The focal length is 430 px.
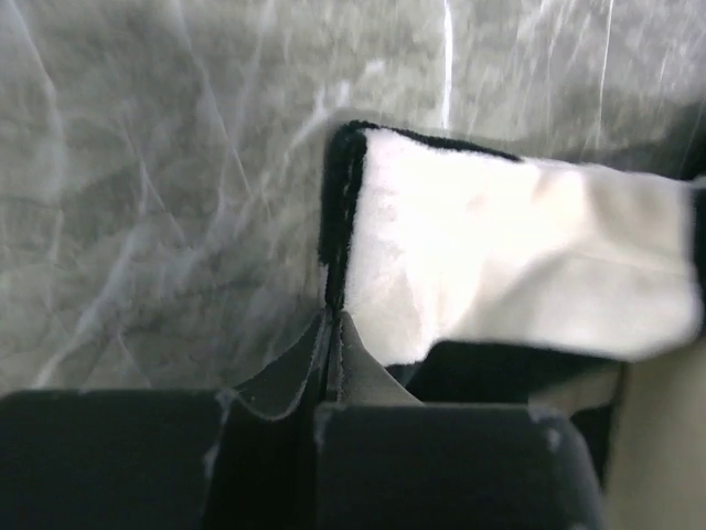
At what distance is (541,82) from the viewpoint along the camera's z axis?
18.4cm

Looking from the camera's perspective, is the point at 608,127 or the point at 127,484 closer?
the point at 127,484

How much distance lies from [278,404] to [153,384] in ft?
0.23

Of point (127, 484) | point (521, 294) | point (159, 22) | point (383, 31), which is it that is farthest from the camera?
point (521, 294)

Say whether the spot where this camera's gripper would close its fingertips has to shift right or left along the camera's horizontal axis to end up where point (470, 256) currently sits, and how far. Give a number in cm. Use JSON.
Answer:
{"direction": "right", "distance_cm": 5.5}

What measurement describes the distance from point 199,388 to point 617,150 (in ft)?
0.80

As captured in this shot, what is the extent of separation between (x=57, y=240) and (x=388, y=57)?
108 millimetres

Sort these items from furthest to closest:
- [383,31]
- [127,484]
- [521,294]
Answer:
[521,294] > [383,31] > [127,484]

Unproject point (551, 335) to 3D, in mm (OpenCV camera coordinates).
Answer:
(89, 30, 191)

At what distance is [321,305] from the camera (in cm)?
15.1

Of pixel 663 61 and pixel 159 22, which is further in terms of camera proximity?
pixel 663 61

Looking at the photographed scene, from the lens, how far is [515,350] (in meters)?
0.20

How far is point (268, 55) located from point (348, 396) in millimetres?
92

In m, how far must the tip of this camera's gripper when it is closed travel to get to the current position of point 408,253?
0.04

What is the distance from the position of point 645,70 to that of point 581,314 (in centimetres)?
14.4

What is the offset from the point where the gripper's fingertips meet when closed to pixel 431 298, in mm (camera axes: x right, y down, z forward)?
(37, -6, 20)

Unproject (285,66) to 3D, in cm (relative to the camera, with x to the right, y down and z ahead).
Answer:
(-1.9, -5.6, 12.0)

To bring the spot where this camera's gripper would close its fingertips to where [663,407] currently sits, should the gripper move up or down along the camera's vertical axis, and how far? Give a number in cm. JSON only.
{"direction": "down", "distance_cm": 4.5}

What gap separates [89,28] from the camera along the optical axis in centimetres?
9.4

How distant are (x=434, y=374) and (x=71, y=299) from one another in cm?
14.0

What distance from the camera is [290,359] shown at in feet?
0.32

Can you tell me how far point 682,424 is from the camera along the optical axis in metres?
0.18

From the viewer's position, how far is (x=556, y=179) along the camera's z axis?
0.605 feet

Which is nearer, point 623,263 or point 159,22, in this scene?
point 159,22

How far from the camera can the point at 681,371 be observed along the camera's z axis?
19.3cm

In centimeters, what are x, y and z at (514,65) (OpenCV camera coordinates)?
(6.6, -8.1, 17.2)

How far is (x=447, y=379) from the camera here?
192mm
